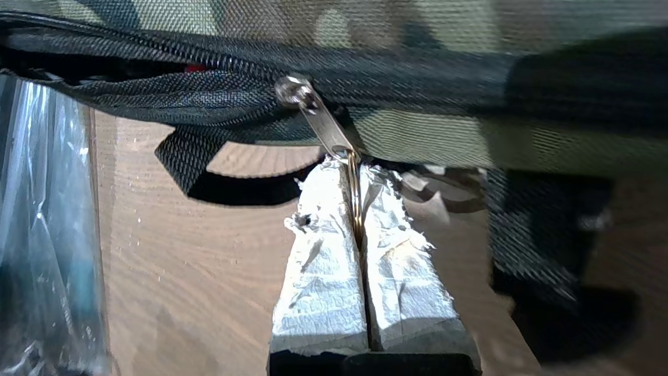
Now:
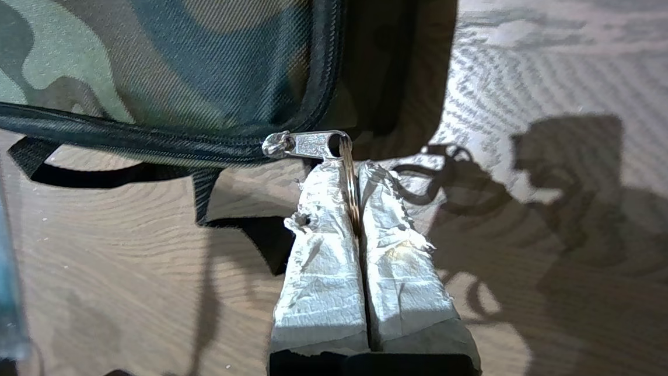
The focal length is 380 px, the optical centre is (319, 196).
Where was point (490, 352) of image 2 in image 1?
out of view
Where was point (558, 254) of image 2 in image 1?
out of view
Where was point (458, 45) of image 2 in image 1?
out of view
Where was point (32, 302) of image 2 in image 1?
[115, 312]
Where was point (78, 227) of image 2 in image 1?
[179, 235]
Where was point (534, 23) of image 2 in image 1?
out of view
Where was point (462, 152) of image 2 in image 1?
out of view
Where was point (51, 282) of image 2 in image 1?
[139, 294]
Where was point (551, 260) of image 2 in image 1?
out of view
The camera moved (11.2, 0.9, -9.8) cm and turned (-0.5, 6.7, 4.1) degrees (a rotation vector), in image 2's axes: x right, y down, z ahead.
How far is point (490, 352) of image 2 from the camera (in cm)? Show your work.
Match in image 1: out of view, so can't triangulate
Depth: about 28.8 cm
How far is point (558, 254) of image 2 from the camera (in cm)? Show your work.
Match in image 1: out of view, so can't triangulate
Depth: about 26.2 cm
